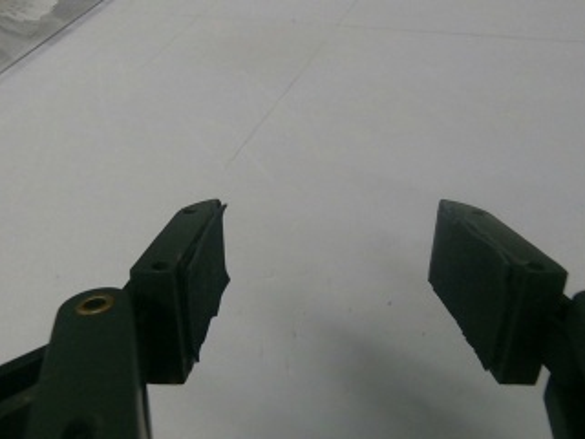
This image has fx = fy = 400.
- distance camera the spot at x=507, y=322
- 7.4 centimetres.
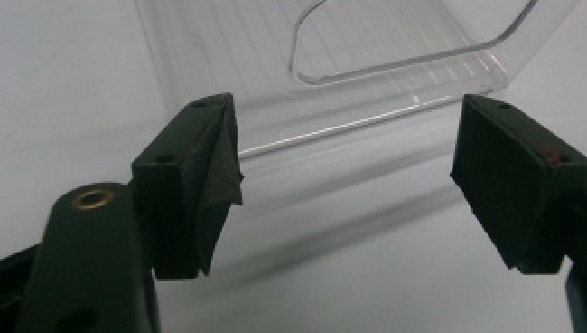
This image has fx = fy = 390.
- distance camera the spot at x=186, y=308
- 12.6 centimetres.
